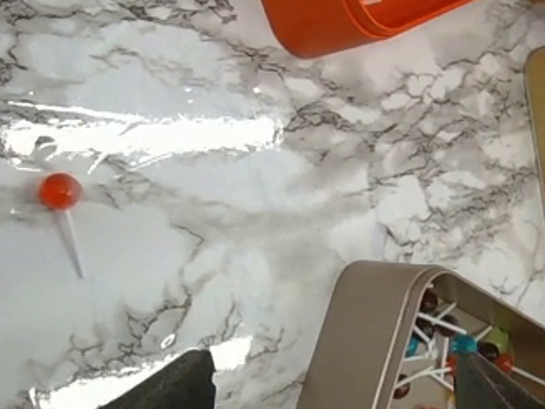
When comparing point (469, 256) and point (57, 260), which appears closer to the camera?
point (57, 260)

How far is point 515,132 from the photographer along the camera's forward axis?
0.447 m

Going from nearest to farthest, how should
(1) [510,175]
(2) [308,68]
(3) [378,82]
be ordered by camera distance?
(2) [308,68], (3) [378,82], (1) [510,175]

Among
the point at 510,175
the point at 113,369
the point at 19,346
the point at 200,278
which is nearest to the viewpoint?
the point at 19,346

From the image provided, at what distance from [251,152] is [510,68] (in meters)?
0.224

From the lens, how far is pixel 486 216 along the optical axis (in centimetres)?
42.8

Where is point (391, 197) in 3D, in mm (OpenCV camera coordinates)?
(69, -4, 374)

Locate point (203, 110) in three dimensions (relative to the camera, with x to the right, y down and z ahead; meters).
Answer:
(-0.030, -0.041, 0.305)

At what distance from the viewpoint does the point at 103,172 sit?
27.8 cm

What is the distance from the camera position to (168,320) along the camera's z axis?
0.292m

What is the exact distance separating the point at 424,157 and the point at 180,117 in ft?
0.528

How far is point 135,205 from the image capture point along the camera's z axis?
0.935 ft

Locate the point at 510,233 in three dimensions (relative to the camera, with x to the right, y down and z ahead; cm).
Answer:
(16.8, 2.0, 44.5)

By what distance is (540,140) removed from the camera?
45.6 cm

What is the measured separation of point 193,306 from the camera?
0.983 feet

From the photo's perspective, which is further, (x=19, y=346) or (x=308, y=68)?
(x=308, y=68)

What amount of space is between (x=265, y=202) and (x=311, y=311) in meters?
0.064

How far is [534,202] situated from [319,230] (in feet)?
0.674

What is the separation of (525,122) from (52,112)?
0.325m

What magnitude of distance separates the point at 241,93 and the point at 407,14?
12.3 centimetres

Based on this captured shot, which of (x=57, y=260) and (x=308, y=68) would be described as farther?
(x=308, y=68)

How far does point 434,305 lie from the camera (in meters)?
0.372

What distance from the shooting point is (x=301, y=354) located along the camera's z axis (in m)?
0.334
